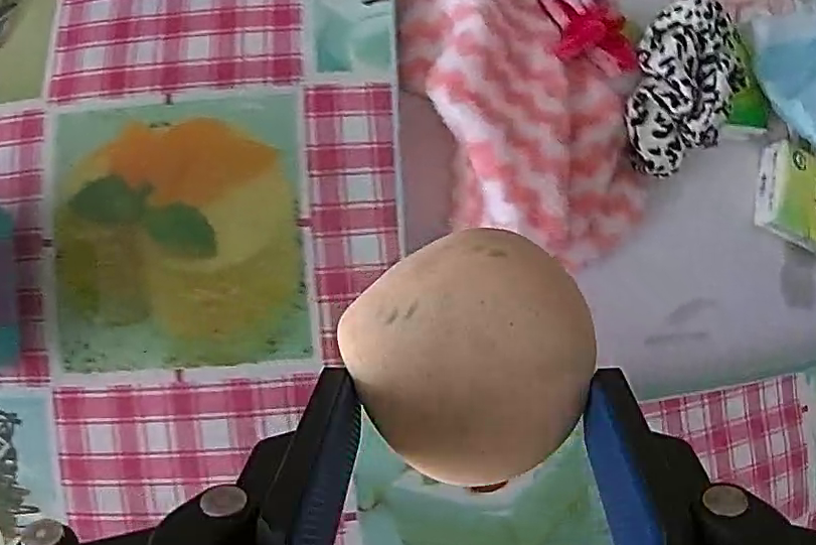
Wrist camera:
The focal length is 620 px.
Would it be a mistake to describe the black-and-white leopard-print scrunchie seen at 678,105 as being to the left of the tan bun-shaped soft toy seen at 471,351 in this photo? Answer: Yes.
For someone standing in front of the camera and facing it, is the black-and-white leopard-print scrunchie seen at 678,105 to their right or left? Answer: Left.
